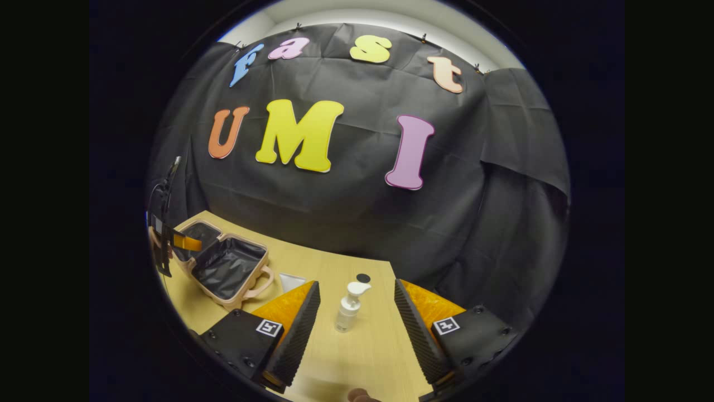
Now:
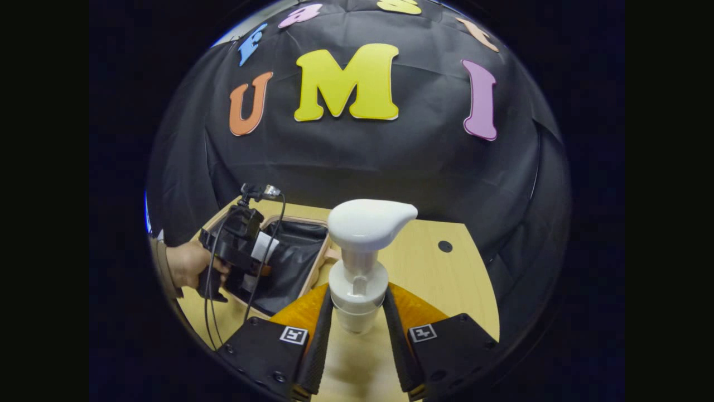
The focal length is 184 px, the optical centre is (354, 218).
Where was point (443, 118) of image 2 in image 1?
[366, 172]
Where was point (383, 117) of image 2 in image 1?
[318, 170]
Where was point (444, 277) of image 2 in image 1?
hidden
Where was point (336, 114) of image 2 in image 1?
[284, 161]
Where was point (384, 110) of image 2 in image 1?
[320, 164]
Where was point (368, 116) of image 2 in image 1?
[307, 168]
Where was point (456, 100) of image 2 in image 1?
[383, 155]
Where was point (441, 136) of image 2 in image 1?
[362, 188]
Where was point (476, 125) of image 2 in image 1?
[399, 178]
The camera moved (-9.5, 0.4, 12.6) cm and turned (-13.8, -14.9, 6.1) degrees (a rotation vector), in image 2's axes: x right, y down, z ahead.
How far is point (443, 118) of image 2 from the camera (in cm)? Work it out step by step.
In image 1: (366, 172)
Lens distortion: too large to triangulate
Depth ≈ 46.3 cm
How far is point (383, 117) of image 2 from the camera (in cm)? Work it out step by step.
In image 1: (318, 170)
Lens distortion: too large to triangulate
Depth ≈ 50.2 cm
